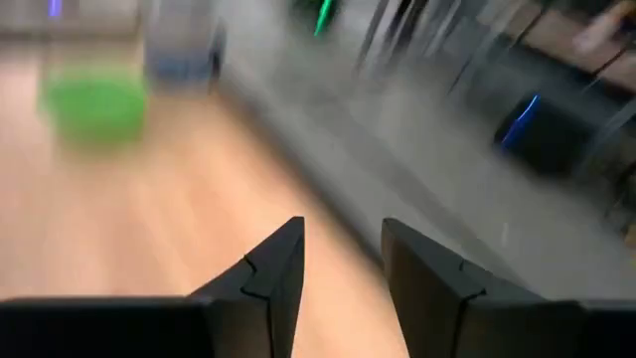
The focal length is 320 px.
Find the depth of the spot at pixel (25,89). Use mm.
379 millimeters

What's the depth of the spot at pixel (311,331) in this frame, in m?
0.296 meters

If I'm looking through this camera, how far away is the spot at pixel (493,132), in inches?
86.6 inches

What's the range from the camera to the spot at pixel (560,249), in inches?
62.5 inches

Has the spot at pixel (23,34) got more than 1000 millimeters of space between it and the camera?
No

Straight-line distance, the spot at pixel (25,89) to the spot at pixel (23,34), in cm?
12.2 centimeters

